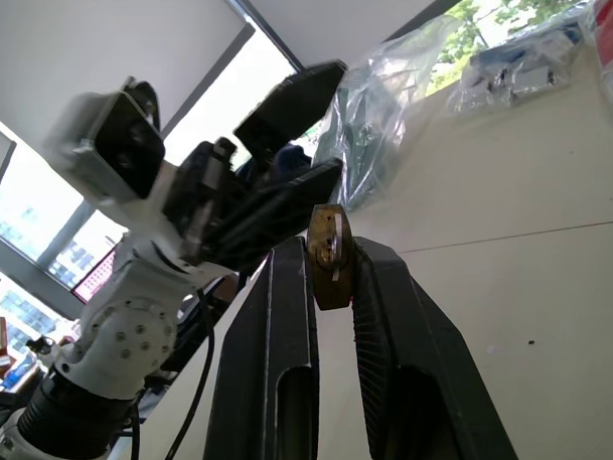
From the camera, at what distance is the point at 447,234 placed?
0.37m

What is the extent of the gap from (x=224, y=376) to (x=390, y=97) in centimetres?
58.8

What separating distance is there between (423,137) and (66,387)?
1.618 feet

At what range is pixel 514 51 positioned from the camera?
17.91 inches

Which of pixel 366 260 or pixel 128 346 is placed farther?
pixel 128 346

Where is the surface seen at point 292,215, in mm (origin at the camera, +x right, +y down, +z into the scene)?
(-6, -6, 160)

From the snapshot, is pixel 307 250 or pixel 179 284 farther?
pixel 179 284

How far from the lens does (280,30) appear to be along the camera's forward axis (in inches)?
34.96

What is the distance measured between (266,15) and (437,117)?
0.53 meters

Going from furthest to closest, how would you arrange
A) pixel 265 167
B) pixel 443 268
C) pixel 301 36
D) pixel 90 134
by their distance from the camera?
pixel 301 36 → pixel 443 268 → pixel 265 167 → pixel 90 134

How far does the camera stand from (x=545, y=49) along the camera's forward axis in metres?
0.43

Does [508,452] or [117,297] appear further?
[117,297]

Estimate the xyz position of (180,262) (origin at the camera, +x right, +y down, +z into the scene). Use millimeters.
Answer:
(-66, 17, 205)

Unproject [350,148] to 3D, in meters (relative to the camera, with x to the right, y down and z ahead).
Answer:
(0.063, -0.116, 0.570)

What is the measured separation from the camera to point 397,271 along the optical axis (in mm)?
78

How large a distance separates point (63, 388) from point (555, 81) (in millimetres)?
488

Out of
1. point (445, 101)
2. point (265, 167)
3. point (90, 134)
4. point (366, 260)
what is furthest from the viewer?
point (445, 101)

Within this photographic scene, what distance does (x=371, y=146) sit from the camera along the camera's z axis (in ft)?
1.87

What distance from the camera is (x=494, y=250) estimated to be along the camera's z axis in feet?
1.00

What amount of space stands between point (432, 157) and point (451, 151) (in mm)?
28

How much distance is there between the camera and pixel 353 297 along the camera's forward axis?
0.09m

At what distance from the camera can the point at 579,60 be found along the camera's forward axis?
0.39 m

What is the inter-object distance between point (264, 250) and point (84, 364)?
13.3 cm
